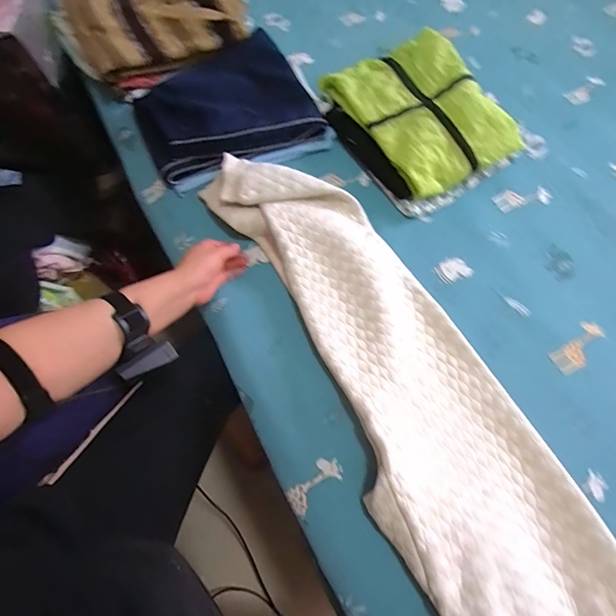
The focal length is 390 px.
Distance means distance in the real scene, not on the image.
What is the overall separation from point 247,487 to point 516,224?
2.831 ft

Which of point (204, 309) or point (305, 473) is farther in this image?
point (204, 309)

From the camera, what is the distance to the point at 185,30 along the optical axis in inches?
27.84

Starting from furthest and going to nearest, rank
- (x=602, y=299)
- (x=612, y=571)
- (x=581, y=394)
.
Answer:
(x=602, y=299) → (x=581, y=394) → (x=612, y=571)

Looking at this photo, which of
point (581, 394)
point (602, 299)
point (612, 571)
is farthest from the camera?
point (602, 299)

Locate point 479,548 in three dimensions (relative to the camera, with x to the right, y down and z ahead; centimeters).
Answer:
(18.6, 26.1, 41.9)

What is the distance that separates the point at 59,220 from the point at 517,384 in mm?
795

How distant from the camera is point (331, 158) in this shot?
695 mm

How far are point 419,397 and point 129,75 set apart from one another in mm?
738

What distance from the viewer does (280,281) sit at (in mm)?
599

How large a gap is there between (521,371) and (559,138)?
0.47 meters

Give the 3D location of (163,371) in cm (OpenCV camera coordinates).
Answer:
(-21.7, 9.5, 57.9)

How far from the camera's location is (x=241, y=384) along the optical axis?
1.826ft

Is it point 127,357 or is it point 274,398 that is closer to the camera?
point 127,357

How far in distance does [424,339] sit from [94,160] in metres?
0.80

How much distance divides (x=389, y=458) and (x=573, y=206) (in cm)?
54.1

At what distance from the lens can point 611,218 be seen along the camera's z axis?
2.131 feet

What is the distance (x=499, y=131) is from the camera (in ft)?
2.07

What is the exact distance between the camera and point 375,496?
0.44 metres

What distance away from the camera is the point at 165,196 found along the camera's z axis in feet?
2.20

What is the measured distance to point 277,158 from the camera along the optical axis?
68.1 cm

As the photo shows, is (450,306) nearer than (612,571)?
No

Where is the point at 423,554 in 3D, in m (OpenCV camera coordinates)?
(0.124, 0.264, 0.413)
